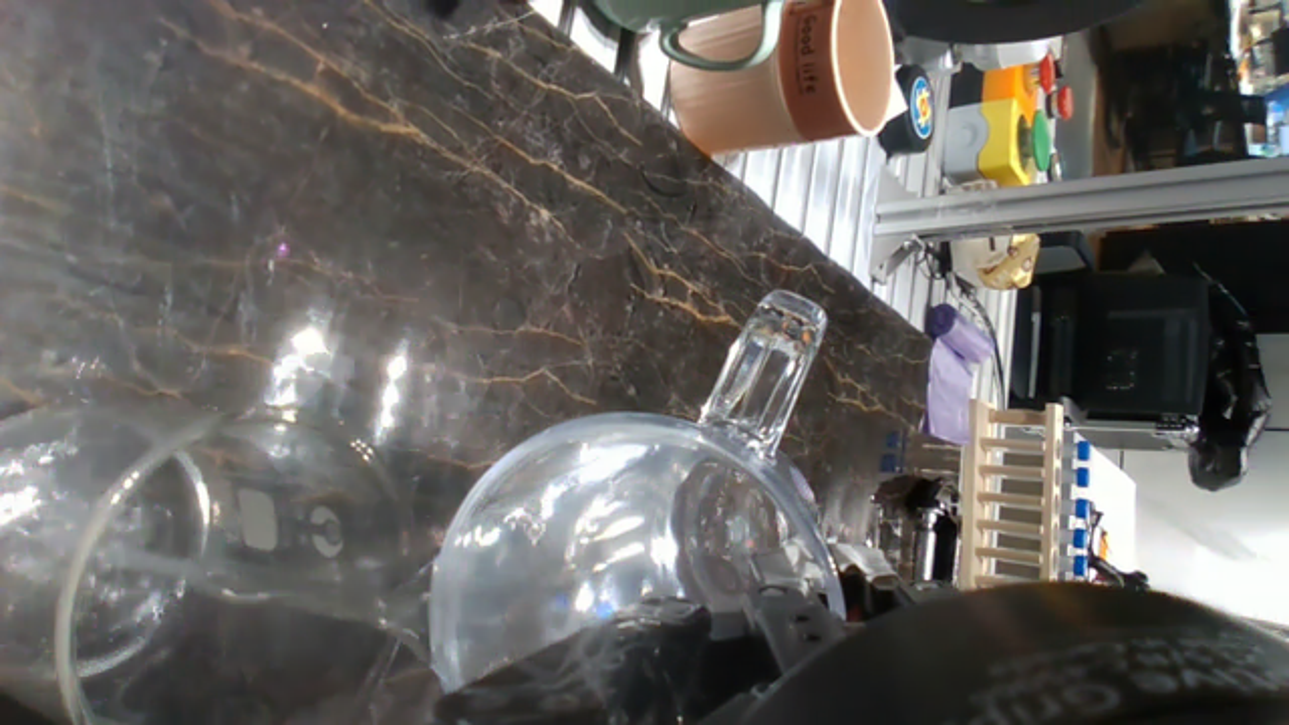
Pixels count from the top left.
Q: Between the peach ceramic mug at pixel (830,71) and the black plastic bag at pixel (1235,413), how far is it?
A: Roughly 3026 mm.
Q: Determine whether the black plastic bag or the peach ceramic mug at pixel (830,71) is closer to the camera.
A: Should be the peach ceramic mug.
